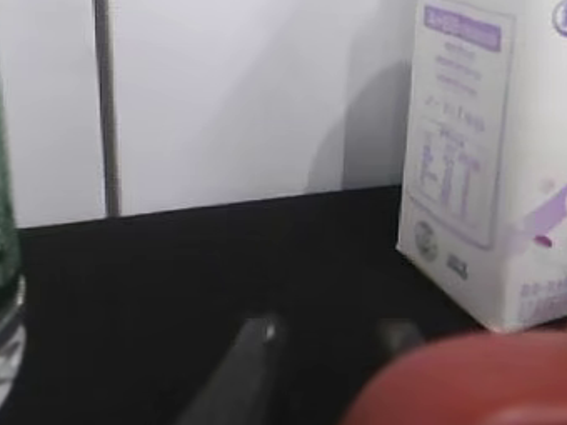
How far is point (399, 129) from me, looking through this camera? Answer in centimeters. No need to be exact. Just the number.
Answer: 29
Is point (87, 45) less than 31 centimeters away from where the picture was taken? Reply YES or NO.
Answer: YES
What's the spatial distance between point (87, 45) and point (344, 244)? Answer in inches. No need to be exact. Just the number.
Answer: 4
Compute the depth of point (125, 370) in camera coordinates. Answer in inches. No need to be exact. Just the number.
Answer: 8
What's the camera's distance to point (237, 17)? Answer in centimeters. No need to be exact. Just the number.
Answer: 25
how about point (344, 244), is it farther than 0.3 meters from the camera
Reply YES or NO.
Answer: NO
